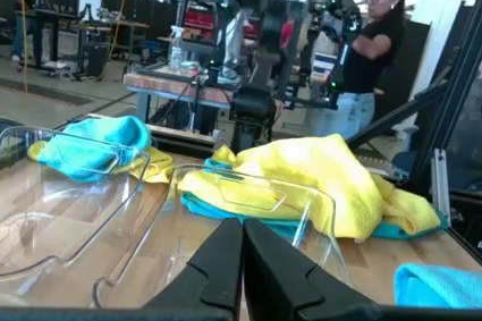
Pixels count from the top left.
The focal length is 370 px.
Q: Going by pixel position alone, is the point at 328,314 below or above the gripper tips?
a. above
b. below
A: b. below
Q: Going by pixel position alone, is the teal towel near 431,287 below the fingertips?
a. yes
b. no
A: a. yes
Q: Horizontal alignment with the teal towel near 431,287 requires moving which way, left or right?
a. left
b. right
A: b. right
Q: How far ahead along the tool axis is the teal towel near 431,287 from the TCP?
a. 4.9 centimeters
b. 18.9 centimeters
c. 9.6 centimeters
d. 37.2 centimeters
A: b. 18.9 centimeters
